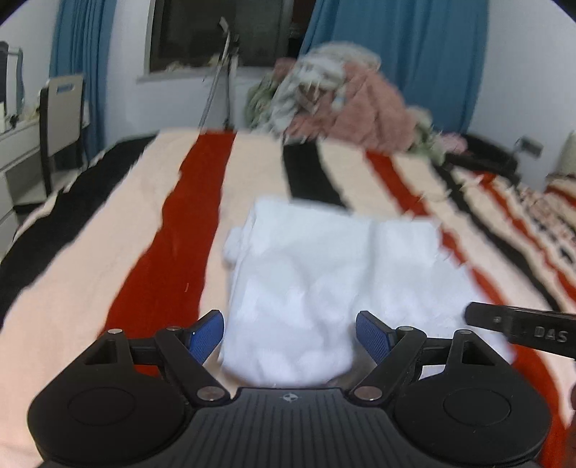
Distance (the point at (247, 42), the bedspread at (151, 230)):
175.0 cm.
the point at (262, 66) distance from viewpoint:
143.9 cm.
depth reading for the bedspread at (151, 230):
24.1 cm.
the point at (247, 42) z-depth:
134.2 cm.
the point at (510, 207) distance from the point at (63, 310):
91.6 cm.
